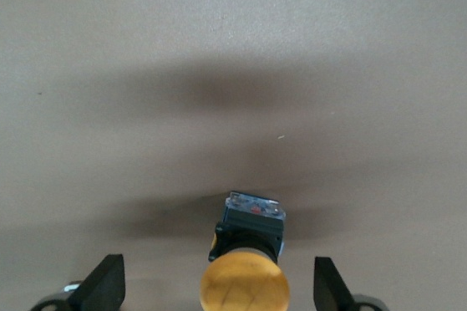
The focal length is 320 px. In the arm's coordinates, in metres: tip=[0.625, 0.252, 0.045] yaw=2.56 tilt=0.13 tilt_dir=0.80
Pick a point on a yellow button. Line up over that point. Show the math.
Yellow button: pixel (244, 288)
Spot straight below the gripper: (222, 265)
Offset right in the picture ≈ 0.012 m
Offset up in the picture ≈ 0.008 m (measured parallel to the ground, though from here the point appears below the landing spot)
Picture right, in the arm's axes = (cos(yaw), sin(yaw)) = (cos(2.56), sin(2.56)) = (-0.836, 0.549)
Picture up, in the arm's axes = (-sin(yaw), cos(yaw)) = (-0.549, -0.836)
Move = offset right × picture right + offset up × picture up = 0.012 × (-0.836, 0.549) + 0.008 × (-0.549, -0.836) = (-0.014, 0.000) m
Goal = tip + move = (0.625, 0.252) + (-0.014, 0.000) = (0.611, 0.252) m
Length of the move = √((-0.014)² + 0.000²) = 0.014 m
Lined up to begin with (within 0.02 m)? 0.014 < 0.02, so yes
